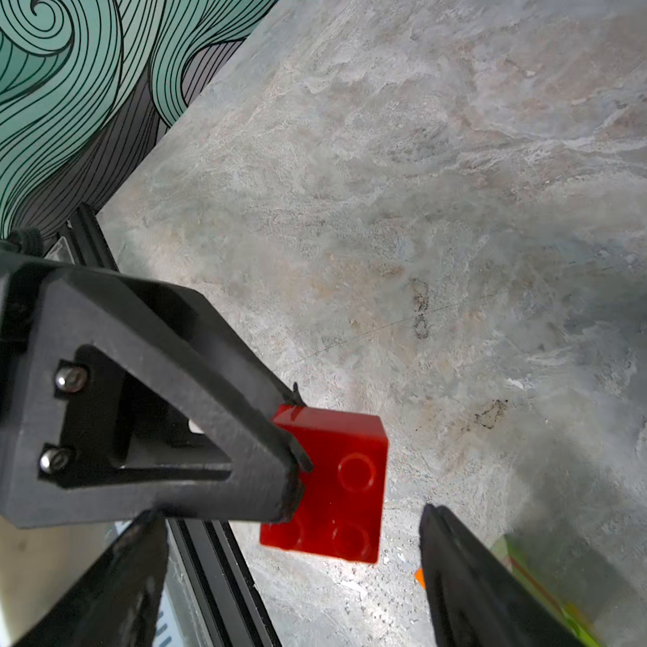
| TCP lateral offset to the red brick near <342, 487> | 1.4 cm right |
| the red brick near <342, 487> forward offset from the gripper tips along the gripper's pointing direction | 0.6 cm |
